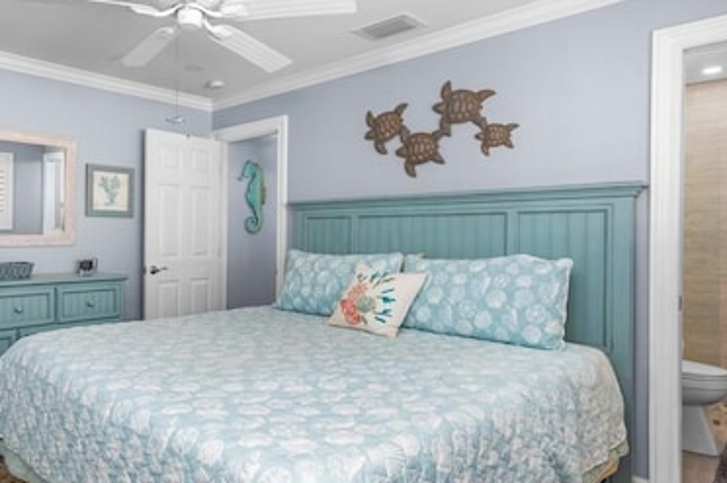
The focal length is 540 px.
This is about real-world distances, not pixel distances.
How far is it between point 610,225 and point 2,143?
3669 mm

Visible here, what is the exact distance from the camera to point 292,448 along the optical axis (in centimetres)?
125

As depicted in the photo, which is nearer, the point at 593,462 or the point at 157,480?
the point at 157,480

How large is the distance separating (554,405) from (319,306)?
4.93ft

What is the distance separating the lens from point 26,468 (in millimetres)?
1963

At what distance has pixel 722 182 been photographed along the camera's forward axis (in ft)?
14.8

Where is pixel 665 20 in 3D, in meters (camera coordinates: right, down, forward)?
(1.33, -1.01, 2.76)

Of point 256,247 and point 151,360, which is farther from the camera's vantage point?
point 256,247

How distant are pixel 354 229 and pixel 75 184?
6.89 ft

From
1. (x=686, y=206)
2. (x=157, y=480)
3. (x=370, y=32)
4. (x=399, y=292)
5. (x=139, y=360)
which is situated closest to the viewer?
(x=157, y=480)

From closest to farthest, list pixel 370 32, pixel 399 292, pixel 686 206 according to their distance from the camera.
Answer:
pixel 399 292 → pixel 370 32 → pixel 686 206

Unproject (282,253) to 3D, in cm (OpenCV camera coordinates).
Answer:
(-66, 9, 411)

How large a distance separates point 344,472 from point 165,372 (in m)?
0.88

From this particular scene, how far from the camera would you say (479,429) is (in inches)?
62.5

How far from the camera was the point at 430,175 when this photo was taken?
3.45 meters

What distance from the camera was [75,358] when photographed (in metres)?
1.87

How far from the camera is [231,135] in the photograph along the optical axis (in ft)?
14.9

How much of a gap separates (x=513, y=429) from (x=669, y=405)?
137 cm

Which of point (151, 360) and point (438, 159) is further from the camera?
point (438, 159)

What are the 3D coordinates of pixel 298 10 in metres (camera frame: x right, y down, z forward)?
(-0.26, -0.89, 2.04)

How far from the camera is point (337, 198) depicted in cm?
388

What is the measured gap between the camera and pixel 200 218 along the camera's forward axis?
4.45m

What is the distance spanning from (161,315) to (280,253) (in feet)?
3.71
